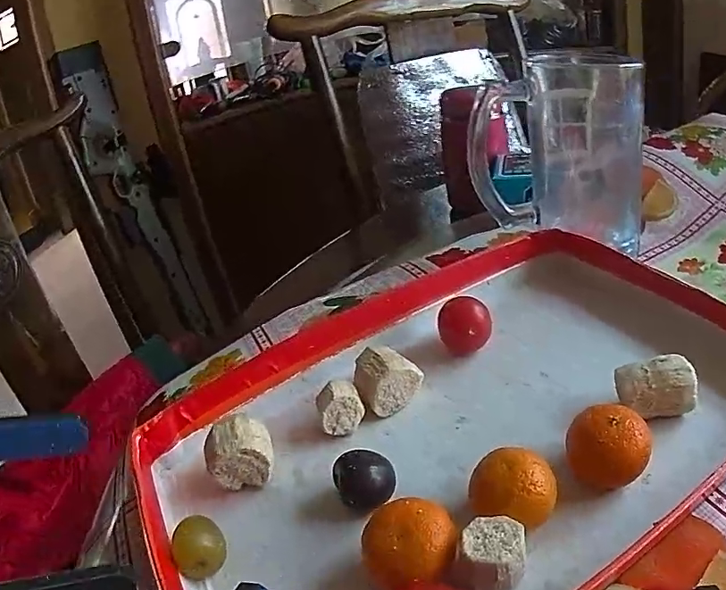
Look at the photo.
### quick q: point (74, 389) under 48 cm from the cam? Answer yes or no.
no

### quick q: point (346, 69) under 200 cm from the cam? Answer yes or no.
yes

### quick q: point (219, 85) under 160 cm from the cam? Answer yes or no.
yes

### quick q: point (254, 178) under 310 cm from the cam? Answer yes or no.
yes

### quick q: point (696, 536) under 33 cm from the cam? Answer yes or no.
yes

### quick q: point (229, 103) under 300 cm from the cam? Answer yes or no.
yes

